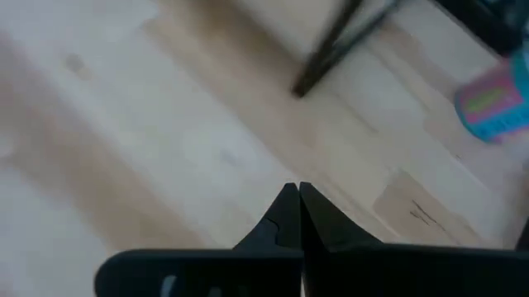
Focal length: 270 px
1. Which direction on screen, down or up, brings the blue can at (494, 104) to the shelf leg at (331, 49)?
up
2. Seen from the wrist camera, is moving the shelf leg at (331, 49) toward the blue can at (494, 104) a move to the right or to the left?
right
